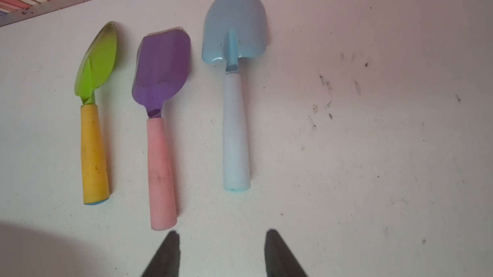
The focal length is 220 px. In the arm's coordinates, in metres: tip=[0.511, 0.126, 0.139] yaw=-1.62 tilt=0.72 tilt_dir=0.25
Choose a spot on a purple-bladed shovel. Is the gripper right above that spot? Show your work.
Purple-bladed shovel: pixel (164, 47)
Spot straight below the gripper: (253, 203)
Gap right in the picture ≈ -0.093 m
Gap up in the picture ≈ 0.153 m
Picture right, in the arm's axes = (cos(yaw), sin(yaw)) = (cos(-1.62), sin(-1.62)) = (-0.049, -0.999)
Picture up, in the arm's axes = (-sin(yaw), cos(yaw)) = (0.999, -0.049)
Move = gap right × picture right + gap up × picture up = -0.093 × (-0.049, -0.999) + 0.153 × (0.999, -0.049) = (0.157, 0.085) m
Target = tip + move = (0.511, 0.126) + (0.157, 0.085) = (0.668, 0.211) m
Distance to move = √(0.157² + 0.085²) = 0.179 m
Lined up (within 0.02 m)? 0.179 ≥ 0.02, so no
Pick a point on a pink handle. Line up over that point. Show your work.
Pink handle: pixel (160, 171)
Spot straight below the gripper: (253, 203)
Gap right in the picture ≈ -0.085 m
Gap up in the picture ≈ 0.027 m
Picture right, in the arm's axes = (cos(yaw), sin(yaw)) = (cos(-1.62), sin(-1.62)) = (-0.049, -0.999)
Picture up, in the arm's axes = (-sin(yaw), cos(yaw)) = (0.999, -0.049)
Move = gap right × picture right + gap up × picture up = -0.085 × (-0.049, -0.999) + 0.027 × (0.999, -0.049) = (0.031, 0.084) m
Target = tip + move = (0.511, 0.126) + (0.031, 0.084) = (0.542, 0.210) m
Distance to move = √(0.031² + 0.084²) = 0.090 m
Lined up to begin with (within 0.02 m)? 0.090 ≥ 0.02, so no
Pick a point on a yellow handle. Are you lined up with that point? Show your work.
Yellow handle: pixel (92, 149)
Spot straight below the gripper: (253, 203)
Gap right in the picture ≈ -0.169 m
Gap up in the picture ≈ 0.048 m
Picture right, in the arm's axes = (cos(yaw), sin(yaw)) = (cos(-1.62), sin(-1.62)) = (-0.049, -0.999)
Picture up, in the arm's axes = (-sin(yaw), cos(yaw)) = (0.999, -0.049)
Move = gap right × picture right + gap up × picture up = -0.169 × (-0.049, -0.999) + 0.048 × (0.999, -0.049) = (0.056, 0.166) m
Target = tip + move = (0.511, 0.126) + (0.056, 0.166) = (0.567, 0.292) m
Distance to move = √(0.056² + 0.166²) = 0.175 m
Lined up (within 0.02 m)? 0.175 ≥ 0.02, so no
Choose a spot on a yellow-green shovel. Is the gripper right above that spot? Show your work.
Yellow-green shovel: pixel (99, 59)
Spot straight below the gripper: (253, 203)
Gap right in the picture ≈ -0.173 m
Gap up in the picture ≈ 0.146 m
Picture right, in the arm's axes = (cos(yaw), sin(yaw)) = (cos(-1.62), sin(-1.62)) = (-0.049, -0.999)
Picture up, in the arm's axes = (-sin(yaw), cos(yaw)) = (0.999, -0.049)
Move = gap right × picture right + gap up × picture up = -0.173 × (-0.049, -0.999) + 0.146 × (0.999, -0.049) = (0.154, 0.166) m
Target = tip + move = (0.511, 0.126) + (0.154, 0.166) = (0.665, 0.292) m
Distance to move = √(0.154² + 0.166²) = 0.226 m
Lined up (within 0.02 m)? 0.226 ≥ 0.02, so no
